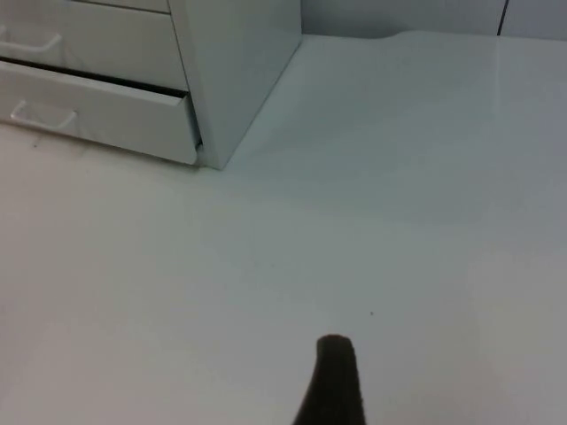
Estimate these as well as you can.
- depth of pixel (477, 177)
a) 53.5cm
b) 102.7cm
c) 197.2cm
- a)
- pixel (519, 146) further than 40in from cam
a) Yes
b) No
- b)
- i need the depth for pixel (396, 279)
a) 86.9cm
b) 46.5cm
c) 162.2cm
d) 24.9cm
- b)
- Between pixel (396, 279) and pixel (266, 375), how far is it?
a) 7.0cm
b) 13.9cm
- b)
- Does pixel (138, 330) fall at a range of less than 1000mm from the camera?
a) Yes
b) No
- a)
